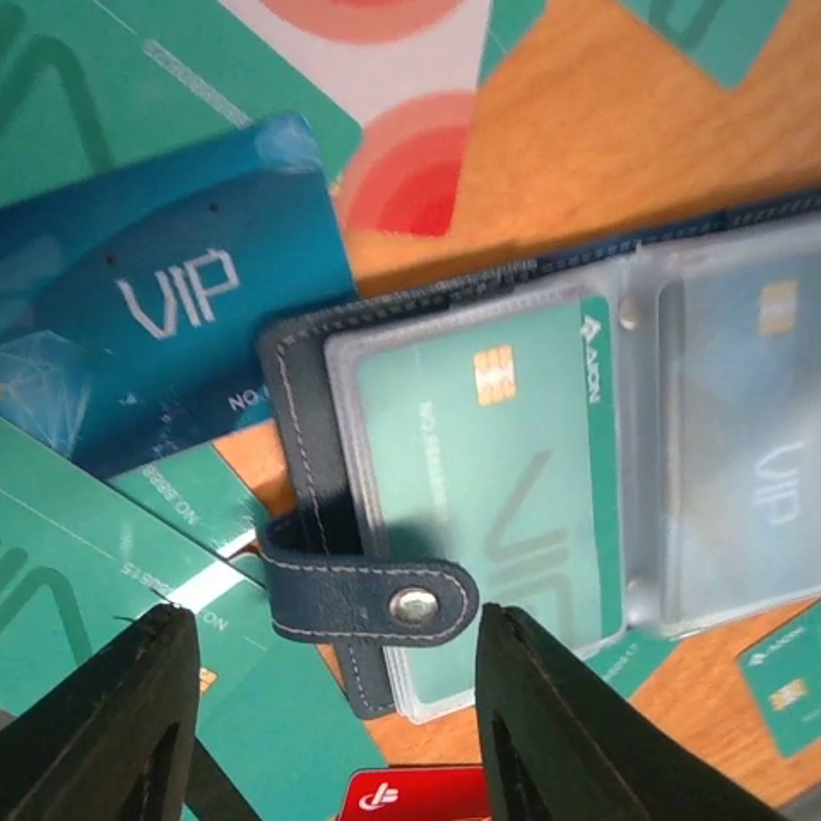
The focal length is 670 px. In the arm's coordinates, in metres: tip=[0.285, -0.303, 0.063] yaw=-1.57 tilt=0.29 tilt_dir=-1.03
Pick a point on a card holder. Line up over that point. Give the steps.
Card holder: at (344, 597)
Spot straight below the gripper: (282, 497)
Error right in the image ≈ 0.009 m
Error up in the image ≈ -0.015 m
Image right, in the arm's axes = (cos(yaw), sin(yaw)) = (cos(-1.57), sin(-1.57)) = (0.001, -1.000)
Image up, in the arm's axes = (-sin(yaw), cos(yaw)) = (1.000, 0.001)
Move = error right × image right + error up × image up = 0.009 × (0.001, -1.000) + (-0.015) × (1.000, 0.001) = (-0.015, -0.009) m
Goal = tip + move = (0.285, -0.303) + (-0.015, -0.009) = (0.270, -0.312) m
Length of the move = √((-0.015)² + (-0.009)²) = 0.017 m
Lined up to begin with (within 0.02 m)? 0.017 < 0.02, so yes
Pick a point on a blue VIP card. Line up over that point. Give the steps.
Blue VIP card: at (96, 308)
Spot straight below the gripper: (282, 497)
Error right in the image ≈ -0.034 m
Error up in the image ≈ 0.041 m
Image right, in the arm's axes = (cos(yaw), sin(yaw)) = (cos(-1.57), sin(-1.57)) = (0.001, -1.000)
Image up, in the arm's axes = (-sin(yaw), cos(yaw)) = (1.000, 0.001)
Move = error right × image right + error up × image up = -0.034 × (0.001, -1.000) + 0.041 × (1.000, 0.001) = (0.041, 0.034) m
Goal = tip + move = (0.285, -0.303) + (0.041, 0.034) = (0.326, -0.269) m
Length of the move = √(0.041² + 0.034²) = 0.053 m
Lined up to begin with (within 0.02 m)? 0.053 ≥ 0.02, so no
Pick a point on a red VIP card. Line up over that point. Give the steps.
Red VIP card: at (419, 794)
Spot straight below the gripper: (282, 497)
Error right in the image ≈ 0.037 m
Error up in the image ≈ -0.094 m
Image right, in the arm's axes = (cos(yaw), sin(yaw)) = (cos(-1.57), sin(-1.57)) = (0.001, -1.000)
Image up, in the arm's axes = (-sin(yaw), cos(yaw)) = (1.000, 0.001)
Move = error right × image right + error up × image up = 0.037 × (0.001, -1.000) + (-0.094) × (1.000, 0.001) = (-0.094, -0.037) m
Goal = tip + move = (0.285, -0.303) + (-0.094, -0.037) = (0.191, -0.340) m
Length of the move = √((-0.094)² + (-0.037)²) = 0.101 m
Lined up to begin with (within 0.02 m)? 0.101 ≥ 0.02, so no
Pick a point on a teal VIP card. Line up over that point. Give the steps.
Teal VIP card: at (478, 414)
Spot straight below the gripper: (282, 497)
Error right in the image ≈ 0.037 m
Error up in the image ≈ 0.020 m
Image right, in the arm's axes = (cos(yaw), sin(yaw)) = (cos(-1.57), sin(-1.57)) = (0.001, -1.000)
Image up, in the arm's axes = (-sin(yaw), cos(yaw)) = (1.000, 0.001)
Move = error right × image right + error up × image up = 0.037 × (0.001, -1.000) + 0.020 × (1.000, 0.001) = (0.020, -0.037) m
Goal = tip + move = (0.285, -0.303) + (0.020, -0.037) = (0.305, -0.340) m
Length of the move = √(0.020² + (-0.037)²) = 0.042 m
Lined up to begin with (within 0.02 m)? 0.042 ≥ 0.02, so no
